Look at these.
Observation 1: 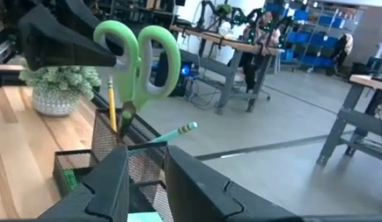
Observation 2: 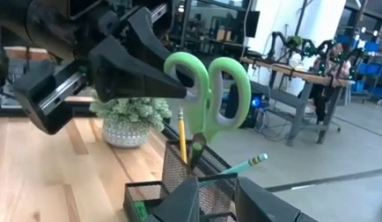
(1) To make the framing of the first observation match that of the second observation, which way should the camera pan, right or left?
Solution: left
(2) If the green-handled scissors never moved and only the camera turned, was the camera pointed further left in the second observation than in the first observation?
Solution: yes
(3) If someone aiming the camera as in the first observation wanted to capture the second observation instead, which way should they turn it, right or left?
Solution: left
